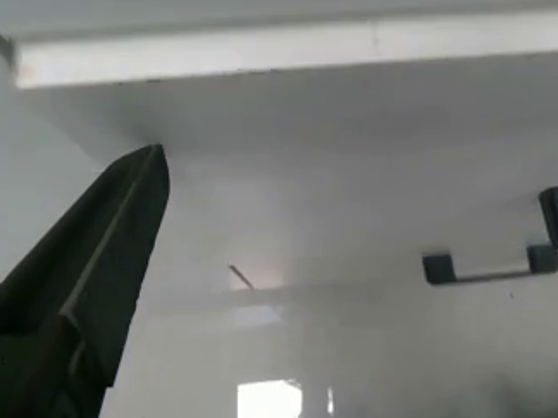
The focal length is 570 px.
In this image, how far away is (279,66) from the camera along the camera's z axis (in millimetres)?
99

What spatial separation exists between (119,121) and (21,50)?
2.2 cm

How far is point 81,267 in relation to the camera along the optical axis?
3.70 inches

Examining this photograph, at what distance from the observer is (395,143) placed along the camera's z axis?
0.455ft

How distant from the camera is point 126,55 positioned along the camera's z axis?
0.329 ft

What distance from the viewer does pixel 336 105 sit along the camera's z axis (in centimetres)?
11.5

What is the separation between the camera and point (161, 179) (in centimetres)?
12.4

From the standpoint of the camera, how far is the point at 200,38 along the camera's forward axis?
9.9cm

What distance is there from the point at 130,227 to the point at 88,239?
11 millimetres

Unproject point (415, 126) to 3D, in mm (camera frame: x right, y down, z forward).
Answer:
(32, -20, 129)

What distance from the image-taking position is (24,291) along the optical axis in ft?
0.289

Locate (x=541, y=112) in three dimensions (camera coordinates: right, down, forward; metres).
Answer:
(0.061, -0.022, 0.124)

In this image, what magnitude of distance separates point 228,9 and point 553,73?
2.54 inches

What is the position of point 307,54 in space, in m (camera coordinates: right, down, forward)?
(0.005, -0.028, 0.099)

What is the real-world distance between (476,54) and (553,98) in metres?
0.031

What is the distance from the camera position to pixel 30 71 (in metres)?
0.102
